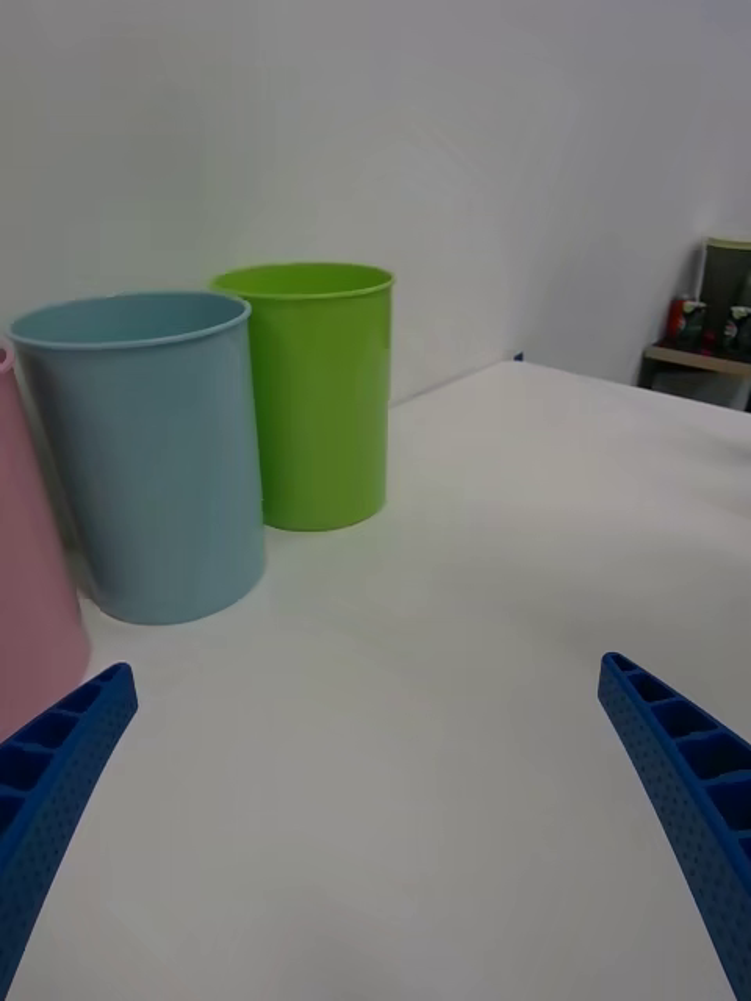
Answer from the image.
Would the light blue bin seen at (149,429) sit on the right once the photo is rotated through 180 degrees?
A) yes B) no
A
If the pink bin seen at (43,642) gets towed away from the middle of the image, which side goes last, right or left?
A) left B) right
B
